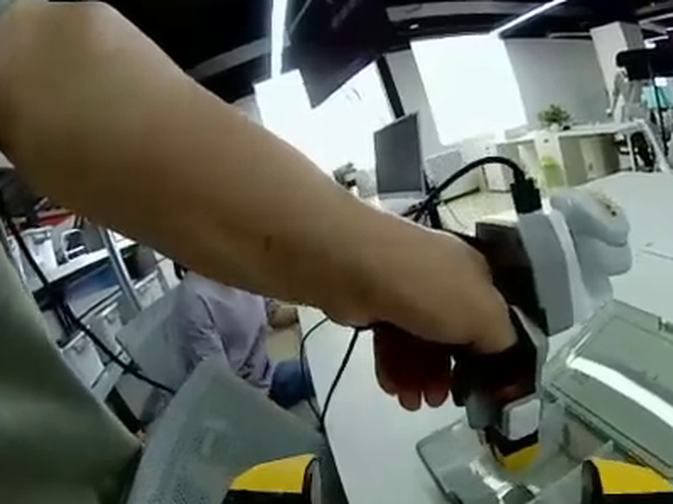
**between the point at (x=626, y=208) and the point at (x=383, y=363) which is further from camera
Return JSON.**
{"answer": "point at (x=626, y=208)"}

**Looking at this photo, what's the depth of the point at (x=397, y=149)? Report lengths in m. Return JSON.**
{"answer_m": 1.02}

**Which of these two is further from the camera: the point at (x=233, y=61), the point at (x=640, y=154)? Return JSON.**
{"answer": "point at (x=233, y=61)"}

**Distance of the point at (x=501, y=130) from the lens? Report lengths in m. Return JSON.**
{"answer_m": 4.45}

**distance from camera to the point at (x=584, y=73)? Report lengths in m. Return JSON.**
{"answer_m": 4.19}

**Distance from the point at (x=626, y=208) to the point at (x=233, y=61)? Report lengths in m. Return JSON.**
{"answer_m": 4.02}

